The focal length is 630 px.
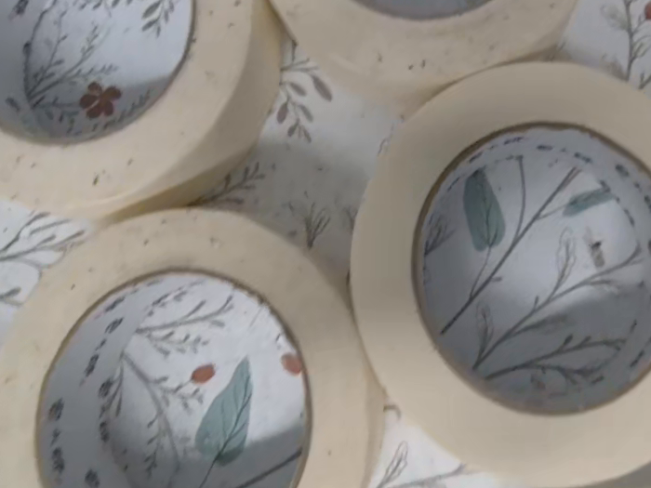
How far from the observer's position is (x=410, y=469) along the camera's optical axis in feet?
0.708

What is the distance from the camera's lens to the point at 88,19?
0.260 m

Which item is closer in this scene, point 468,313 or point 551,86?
point 551,86

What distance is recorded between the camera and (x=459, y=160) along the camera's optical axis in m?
0.191

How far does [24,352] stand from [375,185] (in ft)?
0.376

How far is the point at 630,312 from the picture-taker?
20.5 centimetres

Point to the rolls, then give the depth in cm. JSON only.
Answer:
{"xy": [548, 270], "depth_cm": 21.2}

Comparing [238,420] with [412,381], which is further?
[238,420]

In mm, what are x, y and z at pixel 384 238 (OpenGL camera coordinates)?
(20, 2, -193)

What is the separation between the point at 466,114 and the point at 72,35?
0.161m

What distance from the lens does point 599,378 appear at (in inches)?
7.74

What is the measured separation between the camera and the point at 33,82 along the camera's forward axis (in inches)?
10.34

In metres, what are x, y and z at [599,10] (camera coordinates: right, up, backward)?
(0.104, 0.082, -0.216)

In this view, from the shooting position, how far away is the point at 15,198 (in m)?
0.217

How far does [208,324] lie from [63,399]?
0.048 m

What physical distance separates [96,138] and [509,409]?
5.90 inches

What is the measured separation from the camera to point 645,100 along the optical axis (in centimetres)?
17.8

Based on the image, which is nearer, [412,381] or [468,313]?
[412,381]
